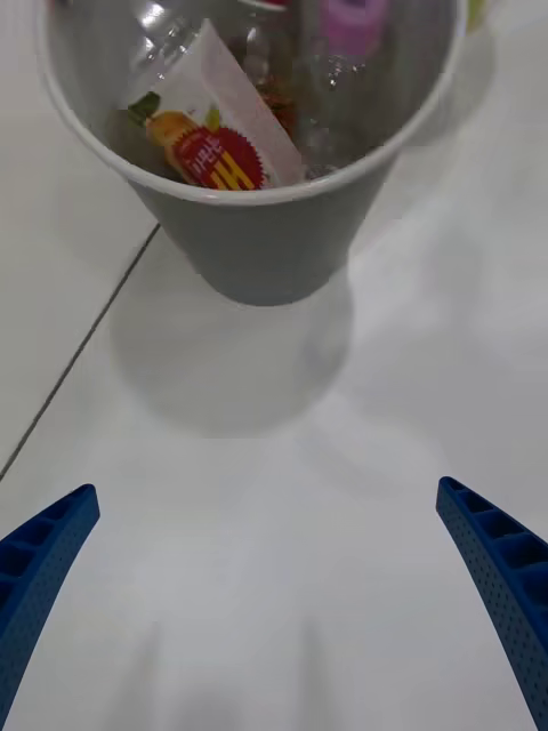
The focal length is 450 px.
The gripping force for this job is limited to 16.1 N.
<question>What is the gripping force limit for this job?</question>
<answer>16.1 N</answer>
<question>How far into the scene is the gray bin @ x=268, y=246, counting from the camera (cm)? Round it.</question>
<answer>26</answer>
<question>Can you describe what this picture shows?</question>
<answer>Two blue gripper fingers are open over a white surface, with a gray container holding a printed packet and other items in front of them.</answer>
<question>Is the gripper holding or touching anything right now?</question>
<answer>No, the gripper's fingers are open with nothing between them.</answer>
